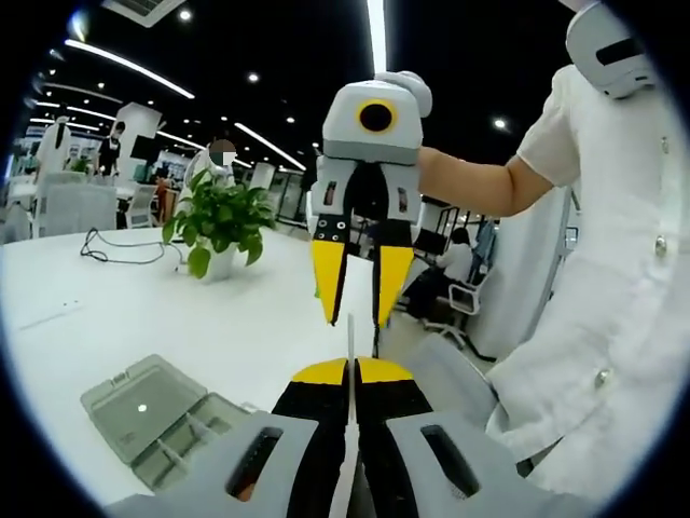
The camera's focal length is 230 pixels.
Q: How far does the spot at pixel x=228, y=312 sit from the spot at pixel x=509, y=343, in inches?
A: roughly 95.0 in
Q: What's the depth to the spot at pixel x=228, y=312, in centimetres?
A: roughly 46.5 cm
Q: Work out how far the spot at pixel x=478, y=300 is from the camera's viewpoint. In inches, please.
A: roughly 85.4 in
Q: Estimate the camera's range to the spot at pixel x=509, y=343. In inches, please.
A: roughly 69.5 in
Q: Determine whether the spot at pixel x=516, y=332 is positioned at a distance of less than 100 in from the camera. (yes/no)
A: yes
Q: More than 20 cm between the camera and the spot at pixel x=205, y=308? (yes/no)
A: yes
